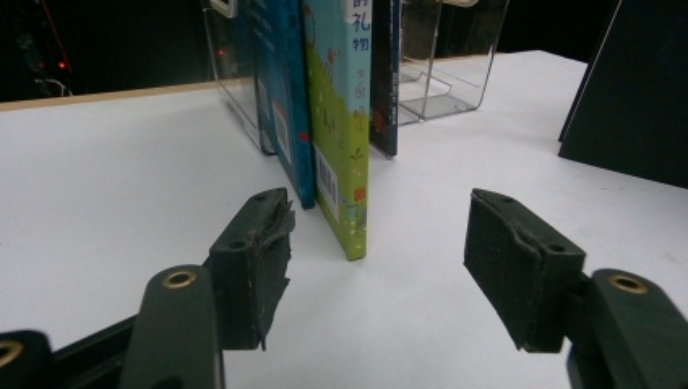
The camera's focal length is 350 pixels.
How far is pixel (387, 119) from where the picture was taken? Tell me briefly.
The camera sees pixel (387, 119) at a depth of 12.8in.
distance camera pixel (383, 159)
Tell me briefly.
The distance between the lens and pixel (383, 159) is 13.3in.
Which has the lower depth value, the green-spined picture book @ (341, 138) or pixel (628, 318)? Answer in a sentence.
When the green-spined picture book @ (341, 138) and pixel (628, 318) are compared by distance to the camera, the closer is pixel (628, 318).
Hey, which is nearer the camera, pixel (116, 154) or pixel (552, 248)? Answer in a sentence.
Of pixel (116, 154) and pixel (552, 248), the lower depth value goes to pixel (552, 248).
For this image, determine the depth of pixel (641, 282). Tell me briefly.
Pixel (641, 282) has a depth from the camera of 2.6in.
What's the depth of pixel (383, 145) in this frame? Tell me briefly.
Looking through the camera, pixel (383, 145) is about 13.5in away.
